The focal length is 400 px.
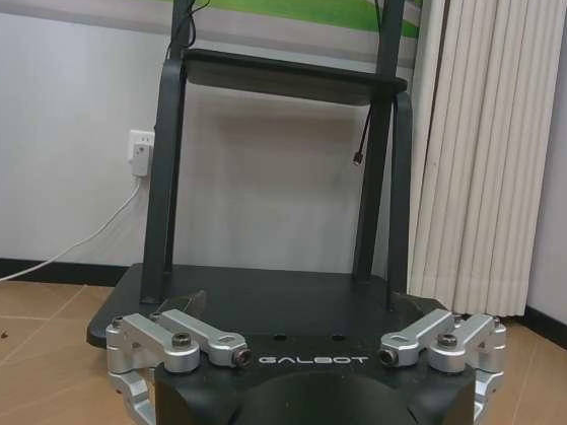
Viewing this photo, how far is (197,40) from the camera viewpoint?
1.055 meters

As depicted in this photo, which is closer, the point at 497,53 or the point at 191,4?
the point at 191,4

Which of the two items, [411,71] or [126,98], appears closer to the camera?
[126,98]

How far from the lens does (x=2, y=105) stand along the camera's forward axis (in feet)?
3.304

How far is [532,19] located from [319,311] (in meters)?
0.922

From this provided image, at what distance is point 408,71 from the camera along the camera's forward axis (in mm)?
1136

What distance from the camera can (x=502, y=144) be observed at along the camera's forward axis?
1.051m

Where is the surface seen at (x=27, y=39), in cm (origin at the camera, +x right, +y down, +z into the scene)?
(-65.2, -44.2, 99.4)

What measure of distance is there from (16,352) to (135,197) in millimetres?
476

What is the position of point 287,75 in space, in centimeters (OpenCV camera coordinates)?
(0.8, -29.0, 83.7)

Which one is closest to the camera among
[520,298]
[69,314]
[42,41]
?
[69,314]

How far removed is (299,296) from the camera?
36.49 inches

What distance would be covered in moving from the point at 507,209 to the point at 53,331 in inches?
44.94

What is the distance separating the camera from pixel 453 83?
1011 mm

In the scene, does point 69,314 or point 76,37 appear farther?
point 76,37

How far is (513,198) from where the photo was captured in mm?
1071

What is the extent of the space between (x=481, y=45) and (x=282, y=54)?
0.515 metres

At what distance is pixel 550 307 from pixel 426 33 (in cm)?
80.2

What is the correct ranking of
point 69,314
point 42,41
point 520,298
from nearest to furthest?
point 69,314, point 42,41, point 520,298

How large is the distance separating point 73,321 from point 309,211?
2.157ft

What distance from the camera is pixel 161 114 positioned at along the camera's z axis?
0.794 meters

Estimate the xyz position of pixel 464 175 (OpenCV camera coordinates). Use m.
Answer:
(0.477, -0.096, 1.051)

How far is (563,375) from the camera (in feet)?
2.842
